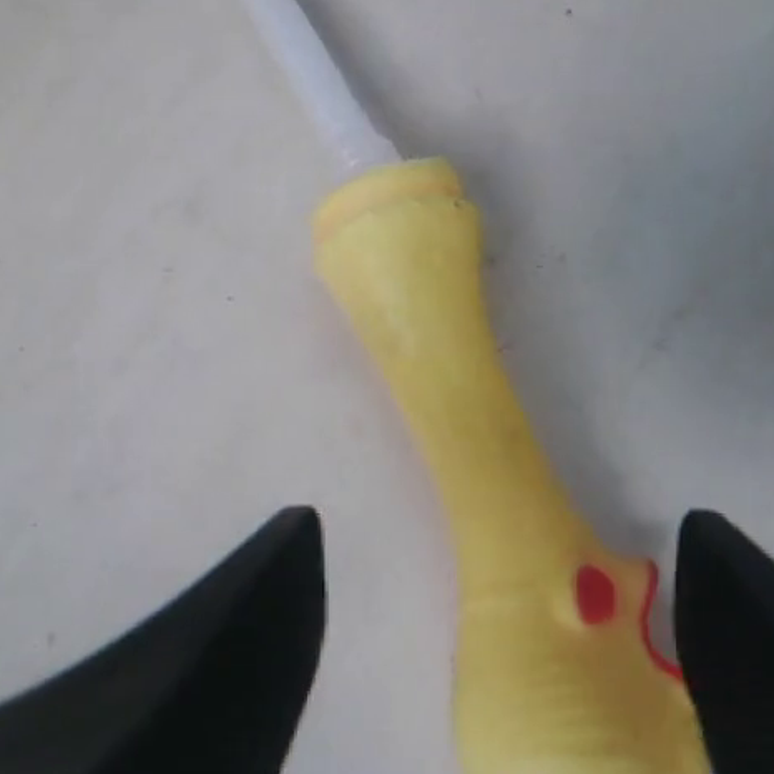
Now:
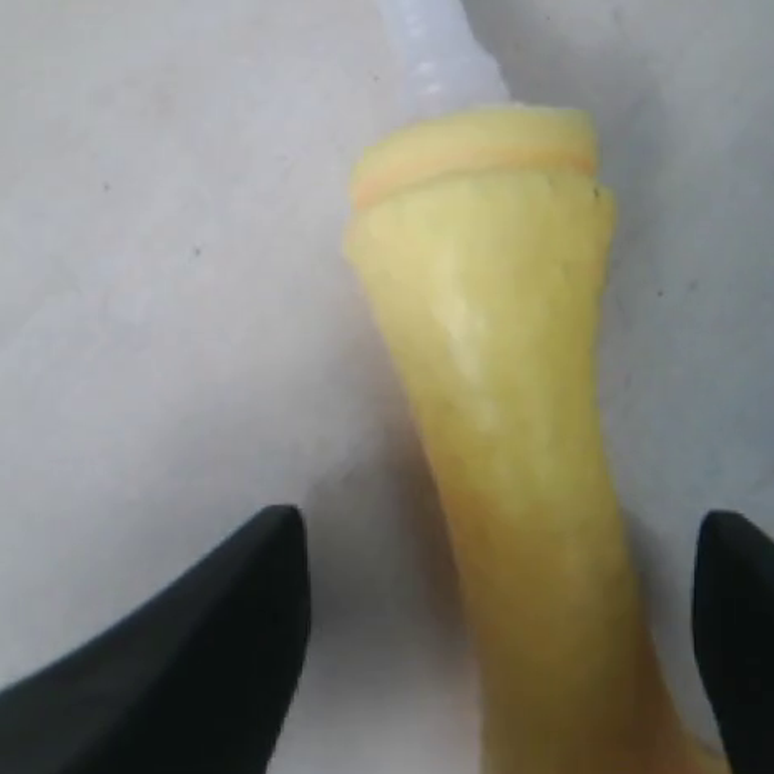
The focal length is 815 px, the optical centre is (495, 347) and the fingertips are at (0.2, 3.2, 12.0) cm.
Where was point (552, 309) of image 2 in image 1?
[440, 276]
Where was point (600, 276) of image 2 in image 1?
[475, 256]
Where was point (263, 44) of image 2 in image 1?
[247, 164]
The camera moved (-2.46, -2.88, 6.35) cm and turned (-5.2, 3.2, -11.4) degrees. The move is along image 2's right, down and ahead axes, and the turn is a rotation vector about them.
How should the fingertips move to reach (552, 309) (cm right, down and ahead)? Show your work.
Same point in image 1: (440, 276)
Lens distortion: small
Corrected for the turn = (440, 276) rotated by (5.2, -3.2, 11.4) degrees = (416, 186)
Shift in x = 416 - 552 = -136 px
Pixels from centre = 416 - 495 = -79 px
Depth = (focal length * move right - pixels from centre * move ahead) / shift = (815 * (-2.46) - (-79) * 6.35) / (-136) = (-2004.9 - (-501.65)) / (-136) = -1503.25 / (-136) = 11.1 cm
Right of the camera = (x - centre x) * depth / focal length = (552 - 495) * 11.1 / 815 = 0.8 cm
Down from the camera = (y - centre y) * depth / focal length = (309 - 347) * 11.1 / 815 = -0.5 cm
From the fingertips = (right, down, depth) - fingertips = (0.8, -0.5, 11.1) - (0.2, 3.2, 12.0) = (0.6, -3.7, -0.9) cm
If I closed now, would that point be between the fingertips? no
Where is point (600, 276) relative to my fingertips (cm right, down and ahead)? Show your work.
Same point in image 1: (475, 256)
Lens distortion: small
Corrected for the turn = (475, 256) rotated by (5.2, -3.2, 11.4) degrees = (455, 174)
Shift in x = 455 - 600 = -145 px
Pixels from centre = 455 - 495 = -40 px
Depth = (focal length * move right - pixels from centre * move ahead) / shift = (815 * (-2.46) - (-40) * 6.35) / (-145) = (-2004.9 - (-254)) / (-145) = -1750.9 / (-145) = 12.1 cm
Right of the camera = (x - centre x) * depth / focal length = (600 - 495) * 12.1 / 815 = 1.6 cm
Down from the camera = (y - centre y) * depth / focal length = (276 - 347) * 12.1 / 815 = -1.1 cm
From the fingertips = (right, down, depth) - fingertips = (1.6, -1.1, 12.1) - (0.2, 3.2, 12.0) = (1.4, -4.3, 0.1) cm
If I closed now, would that point be between the fingertips? no
